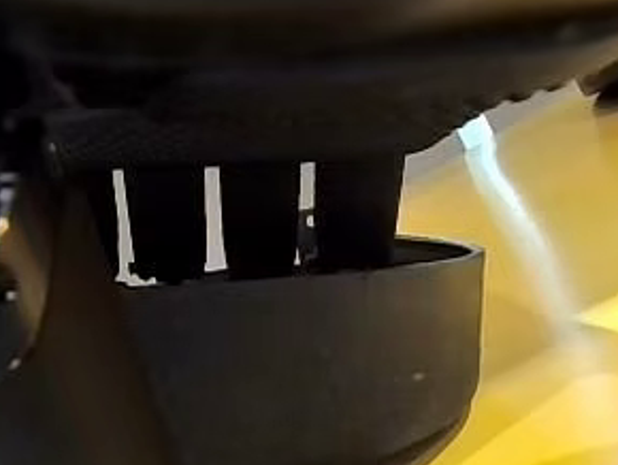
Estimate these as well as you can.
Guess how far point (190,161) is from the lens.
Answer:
8.0 cm, roughly.
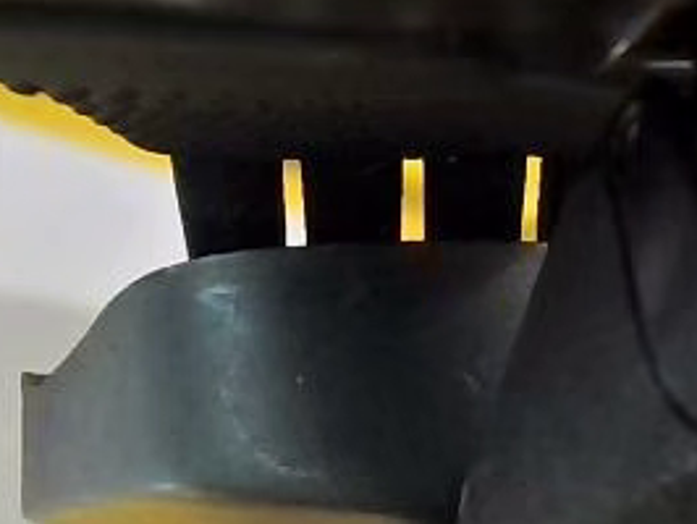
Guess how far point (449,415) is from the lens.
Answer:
8.6 cm, roughly.
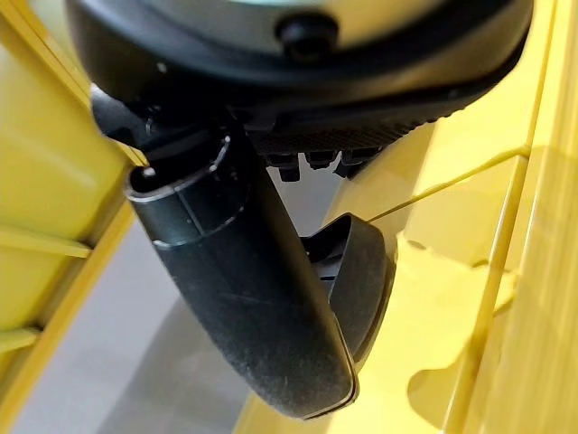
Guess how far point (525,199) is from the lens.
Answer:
12.9 cm, roughly.
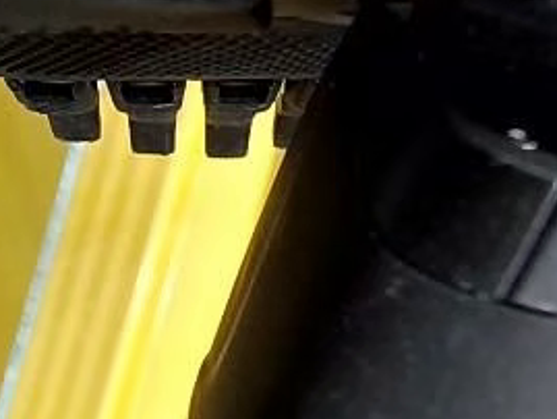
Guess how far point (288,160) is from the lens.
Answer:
6.6 cm, roughly.
